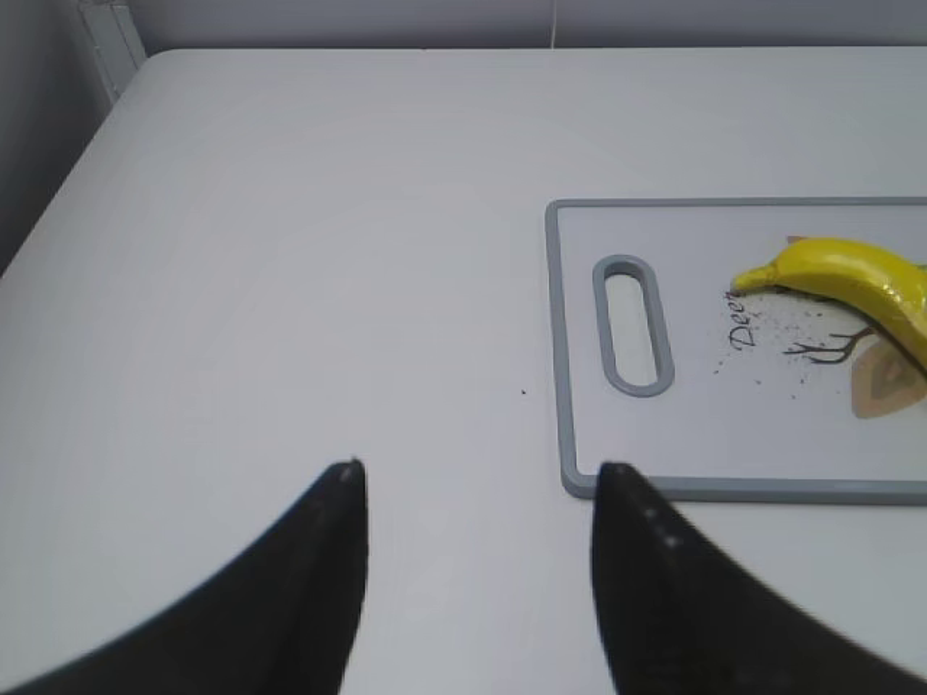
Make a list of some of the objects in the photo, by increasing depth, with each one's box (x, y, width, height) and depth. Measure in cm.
1. white cutting board: [548, 200, 379, 304]; 39.8 cm
2. yellow banana: [731, 237, 196, 132]; 40.5 cm

